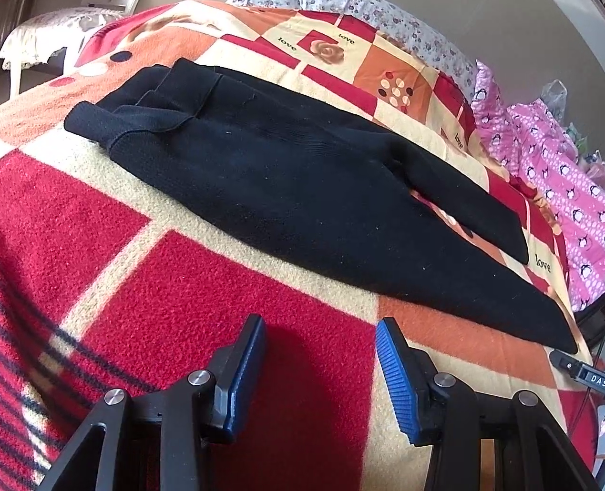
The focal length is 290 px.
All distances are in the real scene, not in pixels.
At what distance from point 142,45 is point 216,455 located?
444 millimetres

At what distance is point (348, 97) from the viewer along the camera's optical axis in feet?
1.261

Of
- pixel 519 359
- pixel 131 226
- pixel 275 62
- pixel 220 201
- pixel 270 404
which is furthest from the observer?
pixel 275 62

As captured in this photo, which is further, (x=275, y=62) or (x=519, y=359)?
(x=275, y=62)

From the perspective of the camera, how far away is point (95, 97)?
7.67 inches

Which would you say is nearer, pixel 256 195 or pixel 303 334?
pixel 303 334

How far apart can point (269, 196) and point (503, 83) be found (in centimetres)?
166.6

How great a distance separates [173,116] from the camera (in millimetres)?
182

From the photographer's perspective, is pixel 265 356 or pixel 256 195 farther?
pixel 256 195

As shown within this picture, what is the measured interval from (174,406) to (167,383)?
3.2 centimetres

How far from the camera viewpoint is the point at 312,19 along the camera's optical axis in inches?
29.33

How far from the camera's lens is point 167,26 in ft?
1.070

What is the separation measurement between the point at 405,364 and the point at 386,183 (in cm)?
19.0

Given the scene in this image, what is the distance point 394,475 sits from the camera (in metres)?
0.094

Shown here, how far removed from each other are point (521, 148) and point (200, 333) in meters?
1.499

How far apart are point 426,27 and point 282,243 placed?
46.93 inches

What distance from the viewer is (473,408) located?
5.9 centimetres

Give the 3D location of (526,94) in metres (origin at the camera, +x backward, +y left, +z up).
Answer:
(-1.124, -1.237, 0.874)

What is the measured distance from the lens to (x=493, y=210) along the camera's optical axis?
384 millimetres

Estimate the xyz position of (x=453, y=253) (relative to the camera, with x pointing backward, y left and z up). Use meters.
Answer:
(-0.231, -0.131, -0.006)

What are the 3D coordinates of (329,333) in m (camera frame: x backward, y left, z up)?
(-0.140, -0.013, -0.044)

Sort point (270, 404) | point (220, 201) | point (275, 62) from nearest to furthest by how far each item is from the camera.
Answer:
point (270, 404) < point (220, 201) < point (275, 62)

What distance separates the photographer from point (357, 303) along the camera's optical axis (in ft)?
0.535
